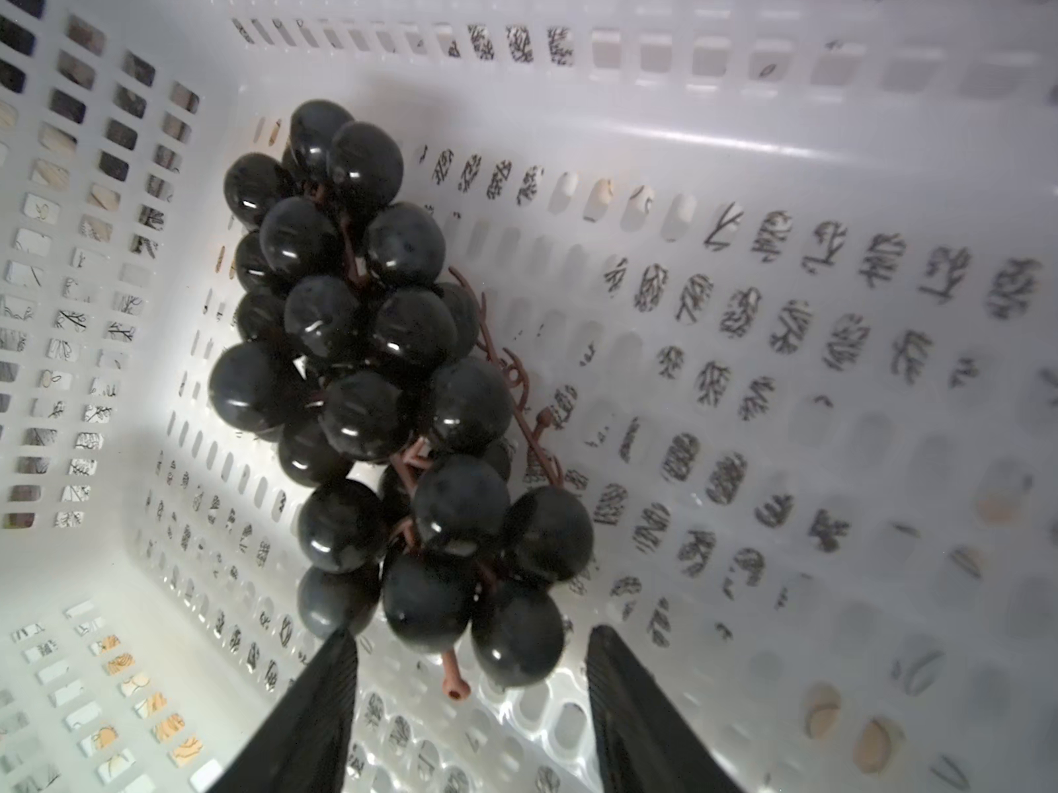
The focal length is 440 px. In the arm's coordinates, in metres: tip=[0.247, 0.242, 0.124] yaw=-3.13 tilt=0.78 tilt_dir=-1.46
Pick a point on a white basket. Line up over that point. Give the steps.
White basket: at (814, 323)
Going straight down, the gripper lands at: (474, 637)
Error right in the picture ≈ 0.077 m
Error up in the picture ≈ 0.064 m
Picture right, in the arm's axes = (cos(yaw), sin(yaw)) = (cos(-3.13), sin(-3.13)) = (-1.000, -0.012)
Picture up, in the arm's axes = (-sin(yaw), cos(yaw)) = (0.012, -1.000)
Move = error right × picture right + error up × picture up = 0.077 × (-1.000, -0.012) + 0.064 × (0.012, -1.000) = (-0.076, -0.065) m
Goal = tip + move = (0.247, 0.242) + (-0.076, -0.065) = (0.171, 0.177) m
Distance to move = √((-0.076)² + (-0.065)²) = 0.100 m
Lined up to begin with (within 0.02 m)? 0.100 ≥ 0.02, so no
